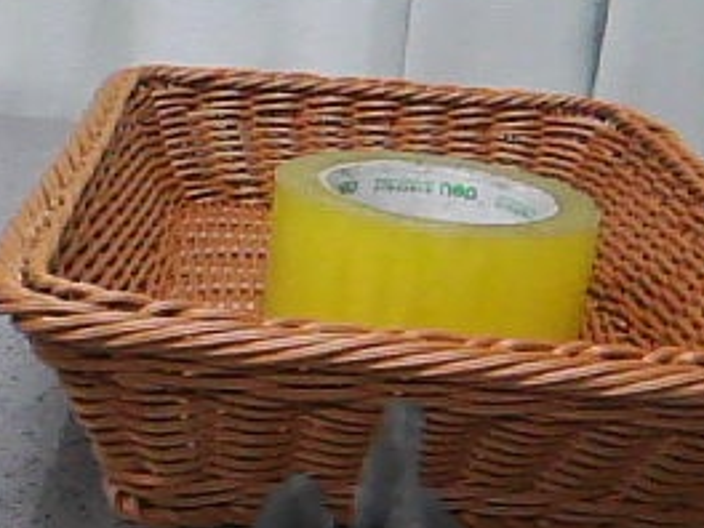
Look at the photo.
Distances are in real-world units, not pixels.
how far is it the spot at pixel column 118, row 158 to the spot at pixel column 164, row 145
Roughly is fine. Use a full sentence. The real-world distance between the spot at pixel column 118, row 158 and the spot at pixel column 164, row 145 is approximately 0.09m.
Is the spot at pixel column 118, row 158 less than 1m from the camera? yep
From where the camera stands, is the spot at pixel column 516, row 430 or the spot at pixel column 164, row 145 closer? Use a full sentence. In the comparison between the spot at pixel column 516, row 430 and the spot at pixel column 164, row 145, the closer to the camera is the spot at pixel column 516, row 430.
Which has more distance from the camera: the spot at pixel column 76, row 108 or the spot at pixel column 414, row 252? Use a full sentence. Measured from the camera, the farther of the spot at pixel column 414, row 252 and the spot at pixel column 76, row 108 is the spot at pixel column 76, row 108.
Looking at this photo, would you say the spot at pixel column 52, row 105 is nearer to the camera than the spot at pixel column 78, row 388? nope
